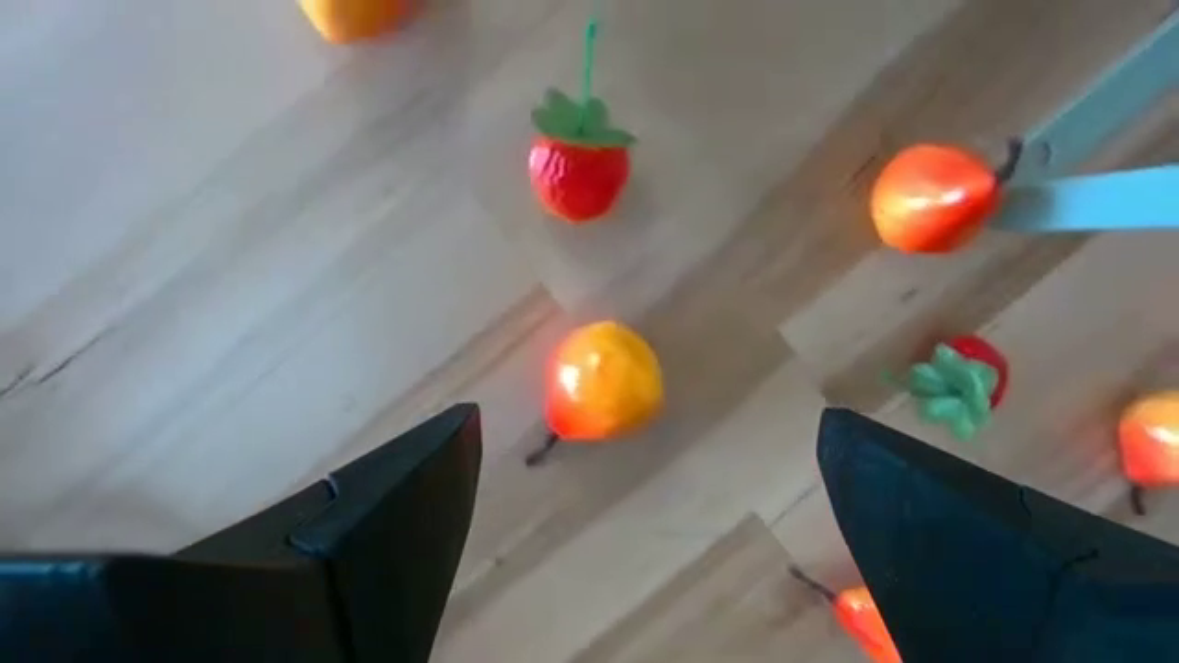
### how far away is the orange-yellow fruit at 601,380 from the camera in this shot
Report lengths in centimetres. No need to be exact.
It's 15 cm away.

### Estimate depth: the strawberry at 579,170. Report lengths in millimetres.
The depth is 151 mm.

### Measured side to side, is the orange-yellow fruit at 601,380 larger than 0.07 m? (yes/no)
No

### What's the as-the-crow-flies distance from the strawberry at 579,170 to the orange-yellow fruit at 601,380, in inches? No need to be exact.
Straight line: 2 in.

